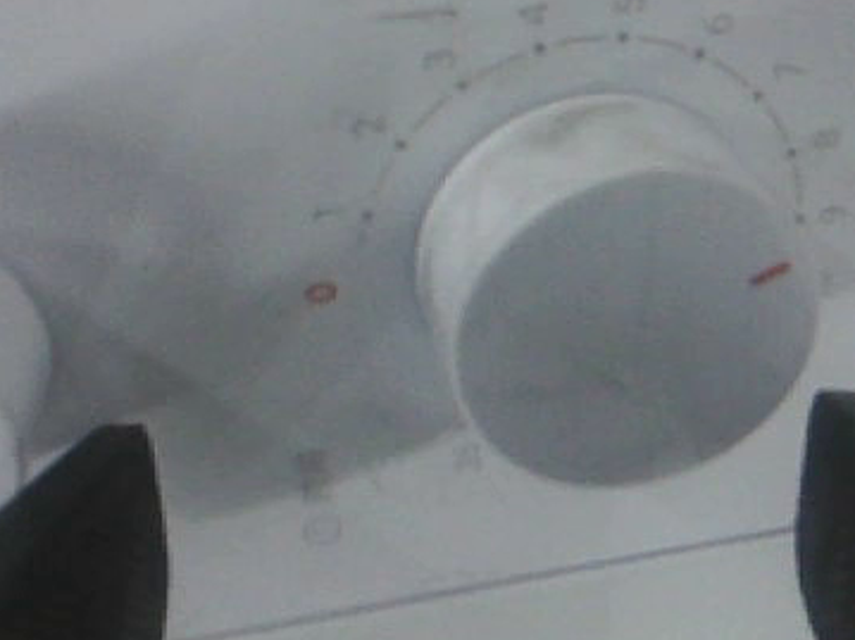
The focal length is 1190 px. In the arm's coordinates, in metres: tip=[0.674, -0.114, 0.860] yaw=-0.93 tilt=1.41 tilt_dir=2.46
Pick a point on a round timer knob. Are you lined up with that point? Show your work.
Round timer knob: at (620, 289)
Going straight down, the gripper lands at: (547, 481)
Error right in the image ≈ -0.001 m
Error up in the image ≈ 0.023 m
Image right, in the arm's axes = (cos(yaw), sin(yaw)) = (cos(-0.93), sin(-0.93)) = (0.598, -0.802)
Image up, in the arm's axes = (-sin(yaw), cos(yaw)) = (0.802, 0.598)
Move = error right × image right + error up × image up = -0.001 × (0.598, -0.802) + 0.023 × (0.802, 0.598) = (0.018, 0.015) m
Target = tip + move = (0.674, -0.114) + (0.018, 0.015) = (0.692, -0.099) m
Length of the move = √(0.018² + 0.015²) = 0.023 m
Lined up (within 0.02 m)? 0.023 ≥ 0.02, so no
